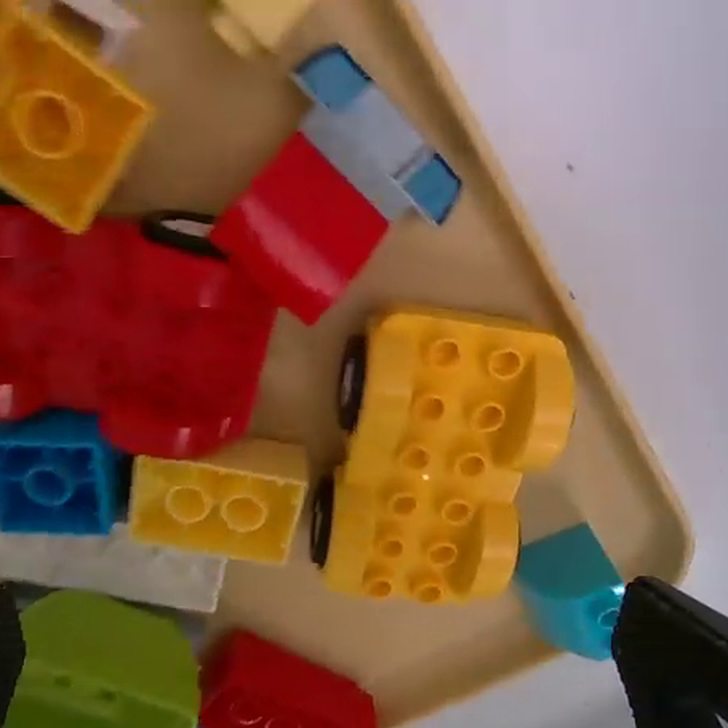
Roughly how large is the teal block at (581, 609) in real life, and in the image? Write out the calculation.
Actual size ≈ 4.4 cm
Edge pixels: (547, 536), (605, 659)
Size in the image = √((605 − 547)² + (659 − 536)²) = 136 px
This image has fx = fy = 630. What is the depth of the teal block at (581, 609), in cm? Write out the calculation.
Depth = focal length × actual size ÷ size in the image = 630 × 4.4 ÷ 136 = 20.4 cm
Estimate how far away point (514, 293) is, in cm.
18.4
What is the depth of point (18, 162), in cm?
13.8
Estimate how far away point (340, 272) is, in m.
0.155
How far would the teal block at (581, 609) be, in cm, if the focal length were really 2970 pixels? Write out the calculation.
Depth = focal length × actual size ÷ size in the image = 2970 × 4.4 ÷ 136 = 96.1 cm
